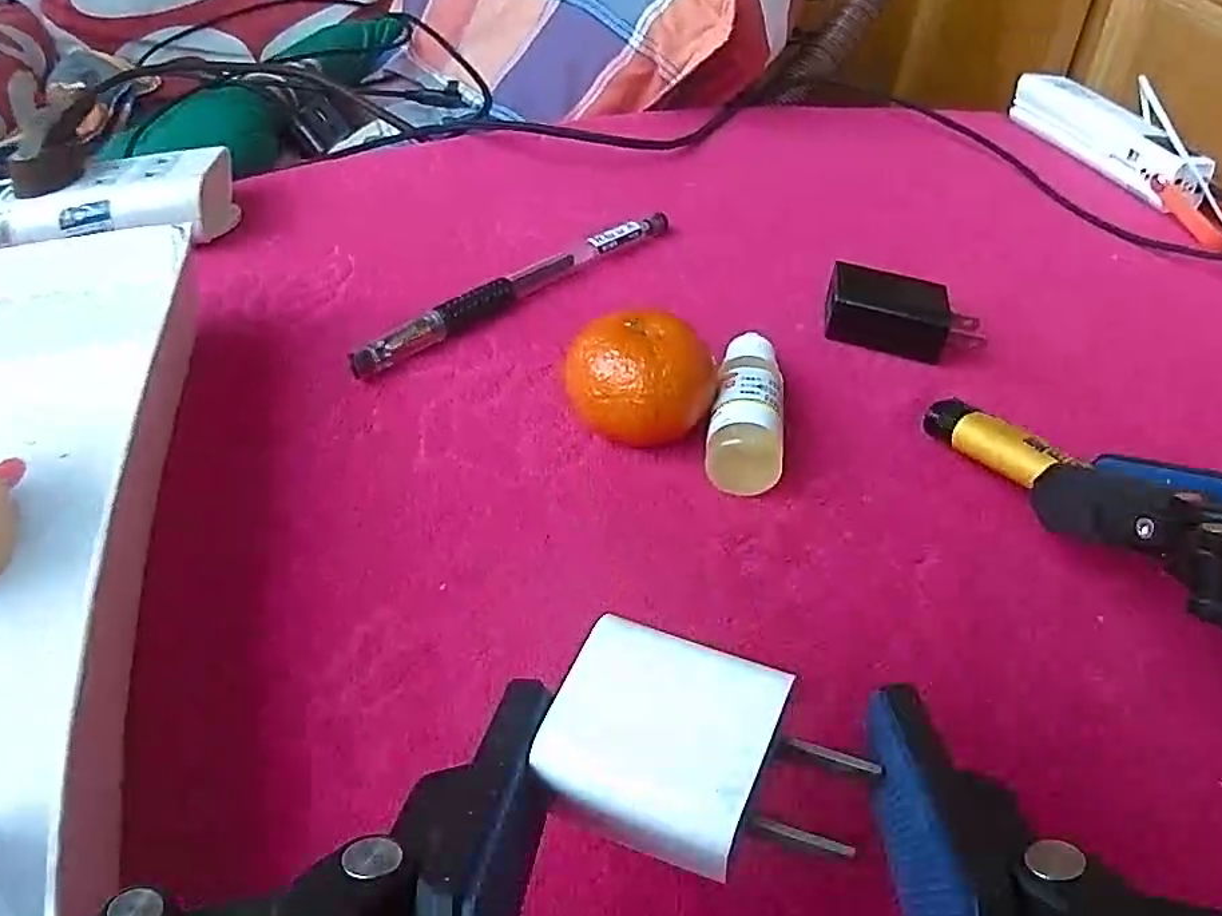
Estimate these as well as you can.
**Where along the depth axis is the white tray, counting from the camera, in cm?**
21.3 centimeters

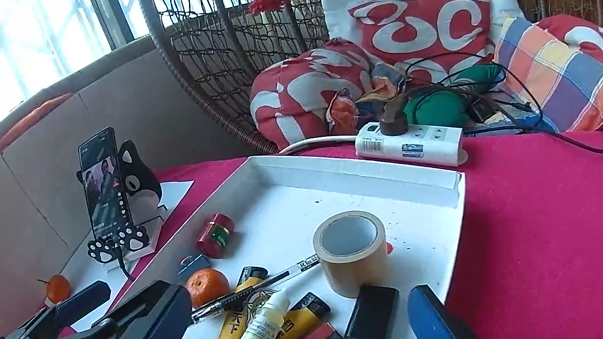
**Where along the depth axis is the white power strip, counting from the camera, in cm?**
28.8 centimeters

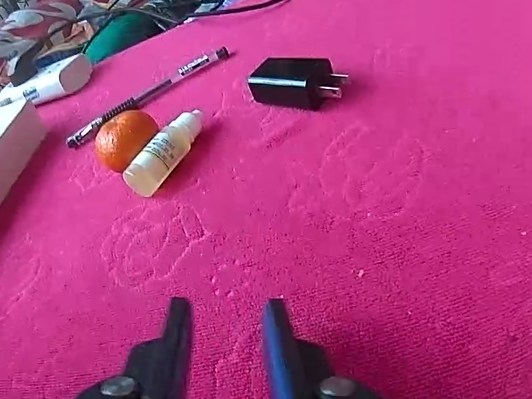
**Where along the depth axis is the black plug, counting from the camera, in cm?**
21.4 centimeters

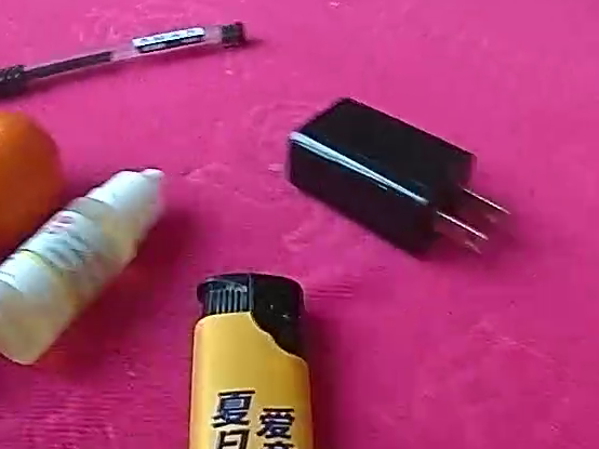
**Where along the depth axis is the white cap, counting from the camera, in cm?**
15.8 centimeters

